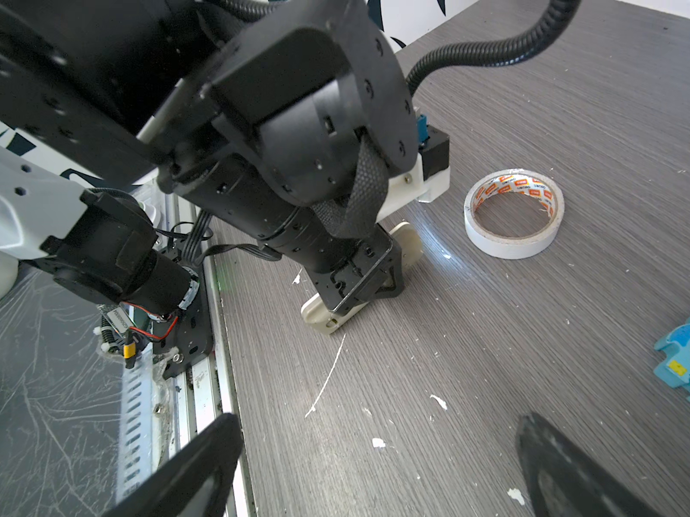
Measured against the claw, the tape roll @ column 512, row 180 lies right.
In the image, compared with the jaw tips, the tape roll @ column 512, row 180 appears higher.
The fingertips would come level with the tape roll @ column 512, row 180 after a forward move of 0.254 metres.
